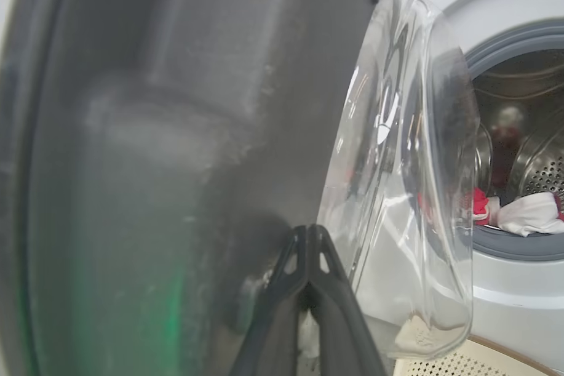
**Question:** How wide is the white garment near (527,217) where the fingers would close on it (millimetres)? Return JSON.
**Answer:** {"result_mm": 63}

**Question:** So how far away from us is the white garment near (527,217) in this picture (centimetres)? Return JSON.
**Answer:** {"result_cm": 50.6}

